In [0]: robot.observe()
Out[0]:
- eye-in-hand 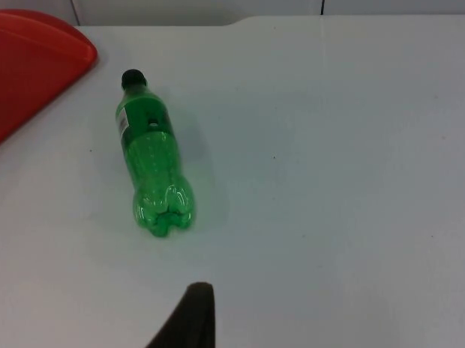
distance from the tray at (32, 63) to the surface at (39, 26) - 5.9 cm
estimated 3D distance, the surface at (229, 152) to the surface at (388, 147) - 18.5 cm
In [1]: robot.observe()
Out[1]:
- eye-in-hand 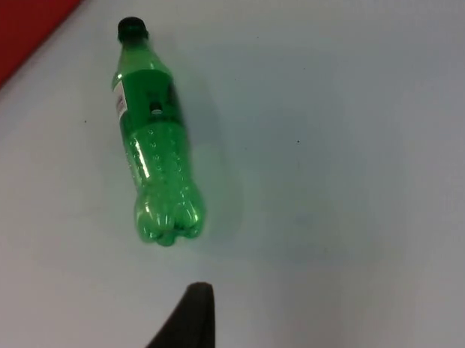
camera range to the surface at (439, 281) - 39.5 cm
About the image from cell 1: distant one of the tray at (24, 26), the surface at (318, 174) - The tray at (24, 26)
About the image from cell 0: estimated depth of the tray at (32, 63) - 66.7 cm
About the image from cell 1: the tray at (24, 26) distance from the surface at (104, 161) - 20.0 cm
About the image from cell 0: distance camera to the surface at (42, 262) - 44.9 cm
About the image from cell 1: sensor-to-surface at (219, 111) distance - 47.6 cm
